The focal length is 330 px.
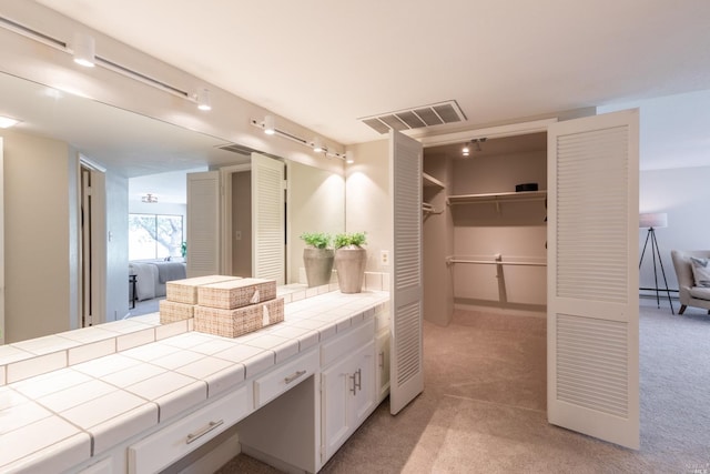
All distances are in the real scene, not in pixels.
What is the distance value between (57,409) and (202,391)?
388mm

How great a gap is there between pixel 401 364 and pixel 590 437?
125 cm

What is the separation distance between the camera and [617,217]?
6.59ft

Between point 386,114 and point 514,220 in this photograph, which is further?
point 514,220

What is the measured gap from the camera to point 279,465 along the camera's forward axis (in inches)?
72.7

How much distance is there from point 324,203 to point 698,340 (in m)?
4.65

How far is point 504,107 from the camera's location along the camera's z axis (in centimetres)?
230

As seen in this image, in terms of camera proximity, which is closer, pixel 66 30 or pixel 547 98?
pixel 66 30

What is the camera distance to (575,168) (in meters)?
2.13

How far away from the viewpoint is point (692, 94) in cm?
263

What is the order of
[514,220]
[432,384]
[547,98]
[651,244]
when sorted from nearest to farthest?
[547,98]
[432,384]
[514,220]
[651,244]

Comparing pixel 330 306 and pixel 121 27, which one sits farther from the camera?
pixel 330 306

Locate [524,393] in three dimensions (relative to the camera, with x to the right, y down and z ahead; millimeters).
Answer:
(1363, 1260, 2676)

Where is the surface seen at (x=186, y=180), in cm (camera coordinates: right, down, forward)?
(-95, -32, 187)

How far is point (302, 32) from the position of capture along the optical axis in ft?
4.80

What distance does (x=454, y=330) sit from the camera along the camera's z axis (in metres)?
4.20

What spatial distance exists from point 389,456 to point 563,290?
1505 millimetres

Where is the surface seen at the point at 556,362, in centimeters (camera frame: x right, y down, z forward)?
(135, 84, 222)

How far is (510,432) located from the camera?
85.4 inches

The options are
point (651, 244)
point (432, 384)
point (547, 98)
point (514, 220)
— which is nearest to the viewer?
point (547, 98)

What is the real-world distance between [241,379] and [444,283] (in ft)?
11.0

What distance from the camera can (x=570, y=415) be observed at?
217 centimetres

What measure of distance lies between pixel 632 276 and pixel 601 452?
105cm
